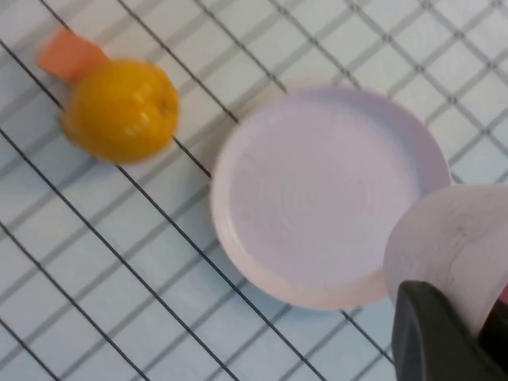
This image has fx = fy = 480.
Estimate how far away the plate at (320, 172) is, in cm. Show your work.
Actual span ~ 17.8 cm
Opposite edges: (264, 290), (377, 95)
Span in pixels = sqrt((377 - 264)**2 + (290 - 95)**2) = 225 px
Distance = focal length * actual span / span in pixels = 480 * 17.8 / 225 = 38.0 cm
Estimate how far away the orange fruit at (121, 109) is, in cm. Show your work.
Actual span ~ 7.2 cm
Opposite edges: (73, 89), (174, 131)
Span in pixels = sqrt((174 - 73)**2 + (131 - 89)**2) = 109 px
Distance = focal length * actual span / span in pixels = 480 * 7.2 / 109 = 31.7 cm
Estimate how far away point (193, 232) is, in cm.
38.1
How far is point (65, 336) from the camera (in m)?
0.38
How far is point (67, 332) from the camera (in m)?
0.38
